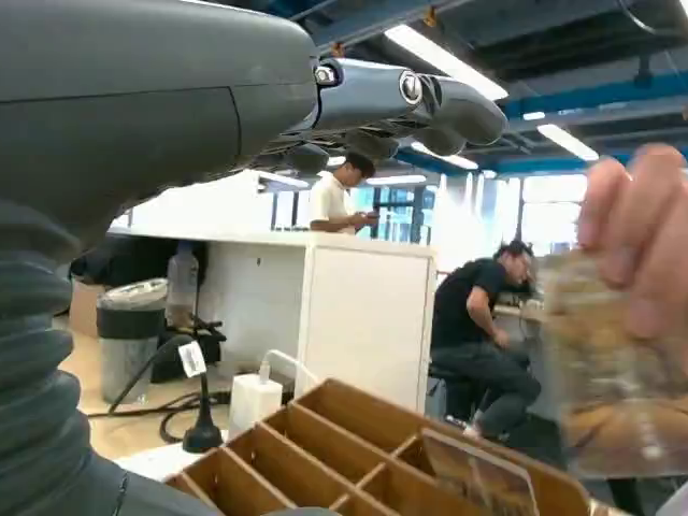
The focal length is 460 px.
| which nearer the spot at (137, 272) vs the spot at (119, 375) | The spot at (119, 375). |
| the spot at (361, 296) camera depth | 54.7cm. |
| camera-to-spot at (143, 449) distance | 52.3cm. |
